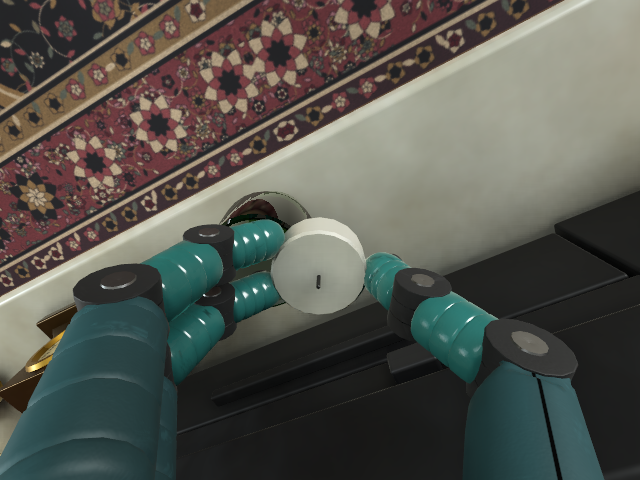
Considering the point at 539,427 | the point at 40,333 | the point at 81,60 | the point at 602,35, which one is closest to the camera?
the point at 539,427

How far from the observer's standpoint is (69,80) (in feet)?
1.730

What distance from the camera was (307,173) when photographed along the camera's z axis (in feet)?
0.689

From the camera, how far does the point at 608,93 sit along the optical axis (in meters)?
0.188

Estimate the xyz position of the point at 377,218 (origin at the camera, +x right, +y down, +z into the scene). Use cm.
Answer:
(4.1, -1.5, 22.2)

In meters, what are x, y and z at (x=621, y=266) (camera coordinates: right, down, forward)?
(0.162, 0.014, 0.168)

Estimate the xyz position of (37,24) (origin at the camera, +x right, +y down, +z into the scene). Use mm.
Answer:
(-448, -342, 496)

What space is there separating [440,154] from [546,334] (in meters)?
0.148

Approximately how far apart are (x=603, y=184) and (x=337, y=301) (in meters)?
0.212

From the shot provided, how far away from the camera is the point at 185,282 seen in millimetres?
83

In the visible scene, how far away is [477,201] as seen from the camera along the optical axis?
0.709ft

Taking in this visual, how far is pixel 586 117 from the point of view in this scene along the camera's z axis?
0.194m

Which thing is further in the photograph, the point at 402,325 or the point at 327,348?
the point at 327,348

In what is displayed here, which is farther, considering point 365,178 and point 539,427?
point 365,178

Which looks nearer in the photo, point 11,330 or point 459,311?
point 459,311

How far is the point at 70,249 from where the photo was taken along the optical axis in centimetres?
65.7

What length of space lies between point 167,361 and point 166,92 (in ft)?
1.890

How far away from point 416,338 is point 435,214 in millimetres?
142

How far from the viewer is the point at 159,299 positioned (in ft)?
0.246

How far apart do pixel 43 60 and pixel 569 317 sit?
0.761 metres

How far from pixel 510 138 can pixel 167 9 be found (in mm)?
544

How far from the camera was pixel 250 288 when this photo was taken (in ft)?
0.391

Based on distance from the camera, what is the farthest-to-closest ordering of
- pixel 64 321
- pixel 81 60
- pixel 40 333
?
pixel 81 60 → pixel 40 333 → pixel 64 321
